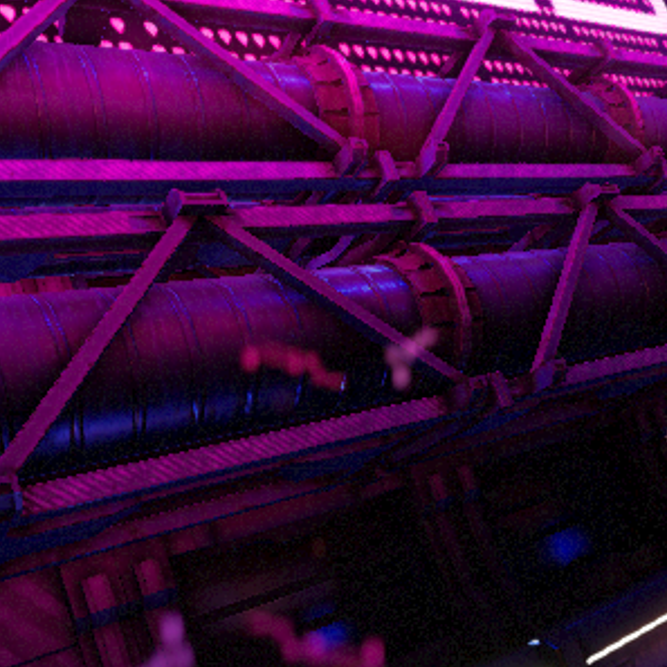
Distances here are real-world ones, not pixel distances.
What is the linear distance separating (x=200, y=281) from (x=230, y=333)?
2.07ft

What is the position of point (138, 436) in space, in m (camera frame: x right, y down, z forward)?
(-1.52, 0.82, 5.46)

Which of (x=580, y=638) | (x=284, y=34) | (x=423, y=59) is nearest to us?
(x=580, y=638)

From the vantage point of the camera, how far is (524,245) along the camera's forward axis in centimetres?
948

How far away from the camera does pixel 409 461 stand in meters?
8.72

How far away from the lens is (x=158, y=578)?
7.55 metres

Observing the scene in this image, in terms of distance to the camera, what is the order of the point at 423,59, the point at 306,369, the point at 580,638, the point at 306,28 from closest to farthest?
the point at 306,369 < the point at 306,28 < the point at 580,638 < the point at 423,59

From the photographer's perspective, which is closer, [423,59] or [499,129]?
[499,129]

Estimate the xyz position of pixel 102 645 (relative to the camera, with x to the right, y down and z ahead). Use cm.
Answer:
(-248, 332, 706)

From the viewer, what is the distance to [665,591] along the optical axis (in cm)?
1056

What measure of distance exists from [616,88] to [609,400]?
14.4 feet

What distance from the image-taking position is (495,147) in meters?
9.75

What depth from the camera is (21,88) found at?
6.37m

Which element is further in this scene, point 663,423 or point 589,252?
point 663,423

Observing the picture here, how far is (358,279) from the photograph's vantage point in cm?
688

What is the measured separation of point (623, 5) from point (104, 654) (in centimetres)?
1539

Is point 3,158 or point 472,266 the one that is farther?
point 472,266

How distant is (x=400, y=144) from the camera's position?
8842 mm

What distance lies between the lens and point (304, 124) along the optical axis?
7418 mm

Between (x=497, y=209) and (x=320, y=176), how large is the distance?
1.95 meters

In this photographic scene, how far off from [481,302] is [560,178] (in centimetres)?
290

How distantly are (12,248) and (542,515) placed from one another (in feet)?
30.7

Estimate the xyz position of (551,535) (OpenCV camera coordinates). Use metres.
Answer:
(3.58, 3.37, 11.56)
